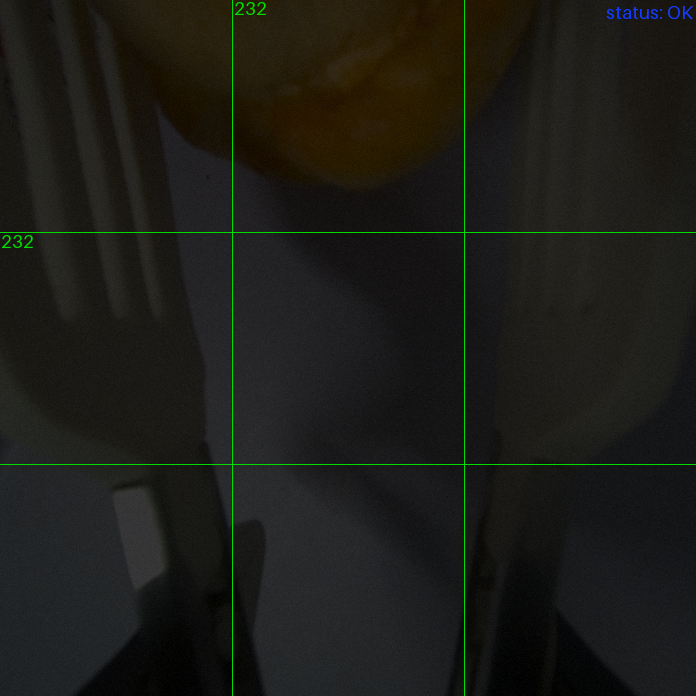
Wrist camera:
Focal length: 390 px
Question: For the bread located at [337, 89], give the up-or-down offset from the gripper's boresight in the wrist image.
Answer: Up: 3.6 inches.

